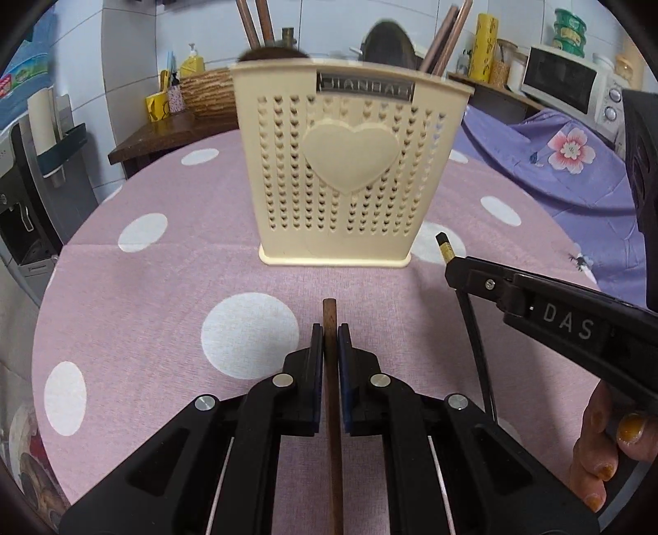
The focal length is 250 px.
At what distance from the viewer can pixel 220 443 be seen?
0.181 feet

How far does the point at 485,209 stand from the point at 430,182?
21.4 cm

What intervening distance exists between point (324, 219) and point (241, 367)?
0.385 feet

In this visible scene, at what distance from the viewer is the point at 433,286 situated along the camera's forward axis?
0.666ft

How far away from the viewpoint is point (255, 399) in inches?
2.65

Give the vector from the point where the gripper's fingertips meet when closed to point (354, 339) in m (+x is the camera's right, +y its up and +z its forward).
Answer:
(0.018, -0.015, 0.037)

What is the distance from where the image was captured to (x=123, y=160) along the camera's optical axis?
1.589 ft

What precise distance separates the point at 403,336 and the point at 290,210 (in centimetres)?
12.0

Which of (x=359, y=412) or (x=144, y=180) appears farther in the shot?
(x=144, y=180)

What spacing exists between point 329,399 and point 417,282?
134 millimetres

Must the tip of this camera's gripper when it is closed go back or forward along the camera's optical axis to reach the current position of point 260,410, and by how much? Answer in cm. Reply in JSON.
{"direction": "back", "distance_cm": 6.8}

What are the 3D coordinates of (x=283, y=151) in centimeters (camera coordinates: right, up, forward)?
(-2.7, 6.7, 13.7)

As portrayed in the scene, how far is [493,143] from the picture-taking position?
0.54 metres

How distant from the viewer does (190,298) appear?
0.18 metres

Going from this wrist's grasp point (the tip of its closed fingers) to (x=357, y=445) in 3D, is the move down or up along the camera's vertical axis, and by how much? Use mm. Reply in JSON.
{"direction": "down", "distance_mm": 69}

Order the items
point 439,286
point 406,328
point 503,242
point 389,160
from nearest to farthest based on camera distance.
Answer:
point 389,160, point 406,328, point 439,286, point 503,242

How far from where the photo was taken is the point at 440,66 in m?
0.13

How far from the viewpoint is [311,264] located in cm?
20.9

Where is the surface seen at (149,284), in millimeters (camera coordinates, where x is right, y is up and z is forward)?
(-160, -16, 185)

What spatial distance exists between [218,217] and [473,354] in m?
0.27

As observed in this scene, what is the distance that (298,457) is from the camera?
0.367 feet

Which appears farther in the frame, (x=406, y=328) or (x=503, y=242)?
(x=503, y=242)

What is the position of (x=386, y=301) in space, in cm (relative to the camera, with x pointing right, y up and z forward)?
(4.5, -2.7, 19.1)

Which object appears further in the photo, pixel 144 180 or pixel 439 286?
pixel 144 180

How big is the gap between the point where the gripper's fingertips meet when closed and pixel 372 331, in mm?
53

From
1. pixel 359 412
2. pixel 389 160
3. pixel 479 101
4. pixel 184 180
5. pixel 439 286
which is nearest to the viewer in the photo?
pixel 359 412

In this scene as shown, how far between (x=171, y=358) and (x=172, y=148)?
62.4cm
